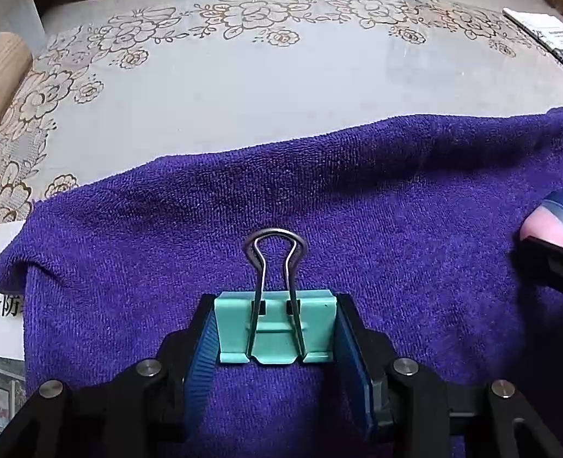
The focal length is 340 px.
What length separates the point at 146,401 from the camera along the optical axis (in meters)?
0.064

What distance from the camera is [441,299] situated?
4.90 inches

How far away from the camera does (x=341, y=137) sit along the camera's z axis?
0.124 metres

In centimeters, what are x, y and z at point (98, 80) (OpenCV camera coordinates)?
(-13.4, -10.8, 20.1)

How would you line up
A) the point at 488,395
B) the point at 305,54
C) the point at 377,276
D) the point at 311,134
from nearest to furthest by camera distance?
the point at 488,395
the point at 377,276
the point at 311,134
the point at 305,54

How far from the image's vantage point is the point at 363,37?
221mm

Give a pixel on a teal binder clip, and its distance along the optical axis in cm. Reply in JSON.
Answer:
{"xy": [275, 331], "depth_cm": 10.7}

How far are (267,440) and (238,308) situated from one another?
5.0 cm

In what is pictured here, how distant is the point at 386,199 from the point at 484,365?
8.4cm

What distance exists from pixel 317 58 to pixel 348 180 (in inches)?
4.70

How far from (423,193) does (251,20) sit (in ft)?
0.637

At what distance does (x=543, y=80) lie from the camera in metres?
0.217

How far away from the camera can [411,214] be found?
14.2 cm

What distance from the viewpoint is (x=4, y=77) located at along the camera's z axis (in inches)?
7.52

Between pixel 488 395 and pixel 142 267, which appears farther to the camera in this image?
pixel 142 267

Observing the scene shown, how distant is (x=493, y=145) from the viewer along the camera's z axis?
0.137m

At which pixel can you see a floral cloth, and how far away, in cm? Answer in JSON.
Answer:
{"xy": [254, 75], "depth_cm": 19.6}

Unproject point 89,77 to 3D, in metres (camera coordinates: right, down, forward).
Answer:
(-0.145, -0.113, 0.204)

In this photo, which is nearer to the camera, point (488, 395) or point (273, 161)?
point (488, 395)

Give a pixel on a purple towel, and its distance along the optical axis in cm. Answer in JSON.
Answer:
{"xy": [335, 190], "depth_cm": 13.6}
